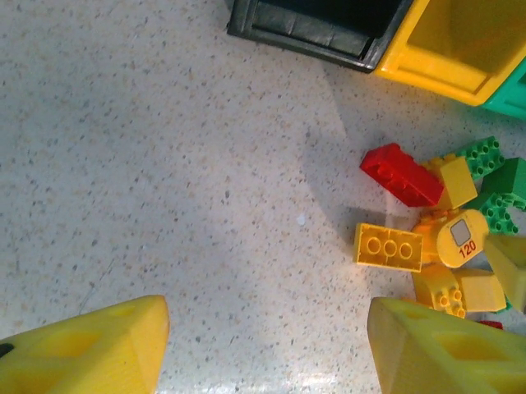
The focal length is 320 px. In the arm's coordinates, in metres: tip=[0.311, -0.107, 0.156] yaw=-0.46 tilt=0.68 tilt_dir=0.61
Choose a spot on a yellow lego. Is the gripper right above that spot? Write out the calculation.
Yellow lego: at (380, 246)
Where the gripper would land: (194, 265)
Gap right in the image ≈ 0.144 m
Gap up in the image ≈ 0.012 m
Image right, in the arm's axes = (cos(yaw), sin(yaw)) = (cos(-0.46), sin(-0.46)) = (0.896, -0.444)
Image up, in the arm's axes = (-sin(yaw), cos(yaw)) = (0.444, 0.896)
Move = gap right × image right + gap up × image up = 0.144 × (0.896, -0.444) + 0.012 × (0.444, 0.896) = (0.134, -0.053) m
New position = tip + move = (0.311, -0.107) + (0.134, -0.053) = (0.445, -0.160) m
Length of the move = √(0.134² + (-0.053)²) = 0.144 m
Lined up (within 0.02 m)? 0.144 ≥ 0.02, so no
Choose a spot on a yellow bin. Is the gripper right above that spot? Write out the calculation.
Yellow bin: at (454, 48)
Where the gripper would land: (194, 265)
Gap right in the image ≈ 0.248 m
Gap up in the image ≈ 0.207 m
Image right, in the arm's axes = (cos(yaw), sin(yaw)) = (cos(-0.46), sin(-0.46)) = (0.896, -0.444)
Image up, in the arm's axes = (-sin(yaw), cos(yaw)) = (0.444, 0.896)
Move = gap right × image right + gap up × image up = 0.248 × (0.896, -0.444) + 0.207 × (0.444, 0.896) = (0.314, 0.075) m
New position = tip + move = (0.311, -0.107) + (0.314, 0.075) = (0.625, -0.032) m
Length of the move = √(0.314² + 0.075²) = 0.323 m
Lined up (within 0.02 m)? 0.323 ≥ 0.02, so no
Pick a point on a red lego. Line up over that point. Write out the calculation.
Red lego: at (391, 167)
Where the gripper would land: (194, 265)
Gap right in the image ≈ 0.147 m
Gap up in the image ≈ 0.074 m
Image right, in the arm's axes = (cos(yaw), sin(yaw)) = (cos(-0.46), sin(-0.46)) = (0.896, -0.444)
Image up, in the arm's axes = (-sin(yaw), cos(yaw)) = (0.444, 0.896)
Move = gap right × image right + gap up × image up = 0.147 × (0.896, -0.444) + 0.074 × (0.444, 0.896) = (0.165, 0.001) m
New position = tip + move = (0.311, -0.107) + (0.165, 0.001) = (0.476, -0.106) m
Length of the move = √(0.165² + 0.001²) = 0.165 m
Lined up before moving (within 0.02 m)? 0.165 ≥ 0.02, so no
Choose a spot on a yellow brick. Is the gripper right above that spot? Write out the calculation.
Yellow brick: at (479, 285)
Where the gripper would land: (194, 265)
Gap right in the image ≈ 0.247 m
Gap up in the image ≈ -0.024 m
Image right, in the arm's axes = (cos(yaw), sin(yaw)) = (cos(-0.46), sin(-0.46)) = (0.896, -0.444)
Image up, in the arm's axes = (-sin(yaw), cos(yaw)) = (0.444, 0.896)
Move = gap right × image right + gap up × image up = 0.247 × (0.896, -0.444) + (-0.024) × (0.444, 0.896) = (0.211, -0.131) m
New position = tip + move = (0.311, -0.107) + (0.211, -0.131) = (0.522, -0.238) m
Length of the move = √(0.211² + (-0.131)²) = 0.248 m
Lined up (within 0.02 m)? 0.248 ≥ 0.02, so no
